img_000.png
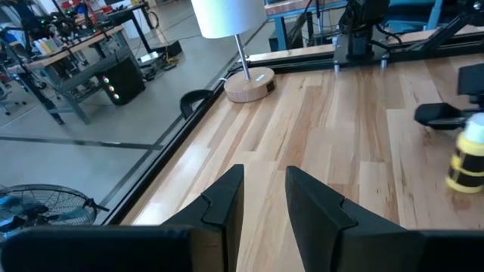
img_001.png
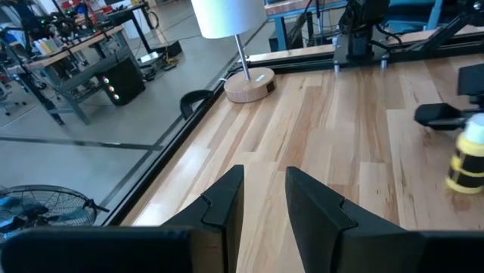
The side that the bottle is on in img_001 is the right.
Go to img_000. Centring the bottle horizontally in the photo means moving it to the left.
